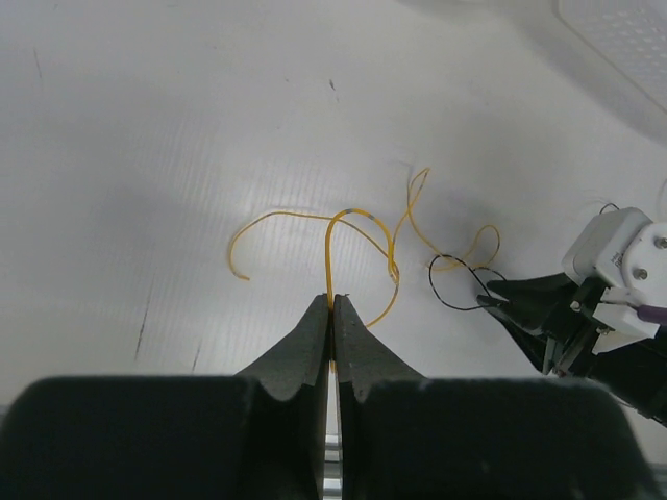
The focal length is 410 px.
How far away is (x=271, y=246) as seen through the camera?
0.997 feet

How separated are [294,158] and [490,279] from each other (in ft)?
0.674

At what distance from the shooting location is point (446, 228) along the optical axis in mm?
345

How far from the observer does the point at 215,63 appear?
10.64 inches

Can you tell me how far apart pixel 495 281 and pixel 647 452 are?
33.8 centimetres

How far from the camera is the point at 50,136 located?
25.0cm

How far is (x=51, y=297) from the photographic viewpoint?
266mm

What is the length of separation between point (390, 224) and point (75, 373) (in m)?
0.252

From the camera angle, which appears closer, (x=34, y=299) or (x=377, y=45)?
(x=34, y=299)

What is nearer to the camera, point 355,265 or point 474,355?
point 355,265

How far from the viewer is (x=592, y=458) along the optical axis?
0.097 feet

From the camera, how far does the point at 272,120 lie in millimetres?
288

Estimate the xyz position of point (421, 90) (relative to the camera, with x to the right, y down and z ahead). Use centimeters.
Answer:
(6.6, -12.9, 31.6)

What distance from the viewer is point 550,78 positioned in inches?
13.73

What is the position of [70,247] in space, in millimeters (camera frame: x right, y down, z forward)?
(-173, -6, 264)

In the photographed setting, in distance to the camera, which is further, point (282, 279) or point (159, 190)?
point (282, 279)

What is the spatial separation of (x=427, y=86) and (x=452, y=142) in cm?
4.8
